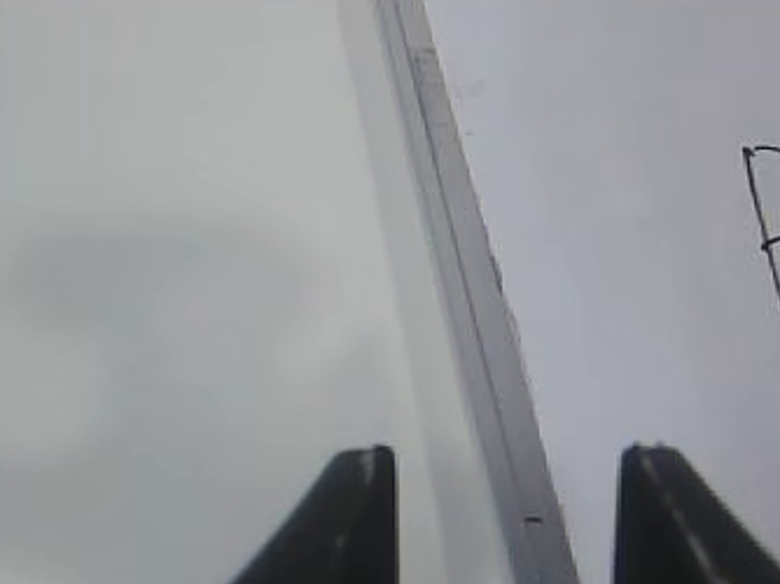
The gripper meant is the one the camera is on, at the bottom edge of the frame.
Query: The blackboard at (463, 206), relative to the gripper: left side or right side?
Result: left
Query: Determine if the end effector, advanced 64 cm along its pointing direction, would still be short of the blackboard at (463, 206).
Result: nope
